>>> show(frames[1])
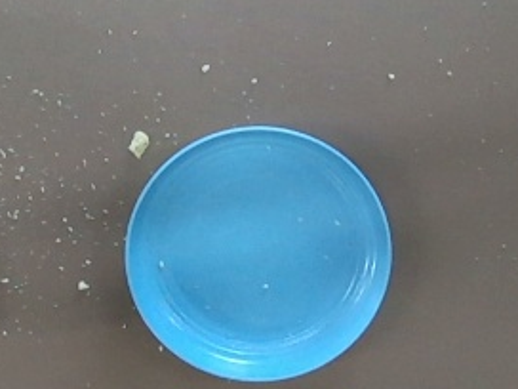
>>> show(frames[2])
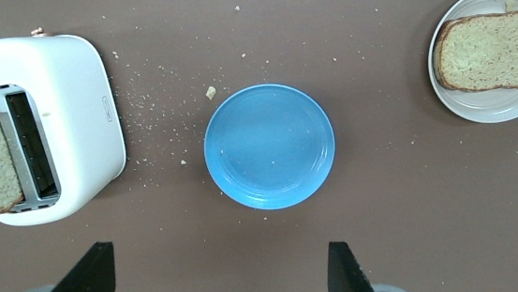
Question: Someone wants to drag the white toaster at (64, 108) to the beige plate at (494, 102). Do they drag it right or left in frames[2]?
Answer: right

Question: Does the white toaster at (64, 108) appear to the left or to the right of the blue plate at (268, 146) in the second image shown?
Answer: left

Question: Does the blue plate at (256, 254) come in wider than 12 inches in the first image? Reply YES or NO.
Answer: NO

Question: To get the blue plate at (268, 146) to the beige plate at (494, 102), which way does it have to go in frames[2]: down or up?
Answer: up

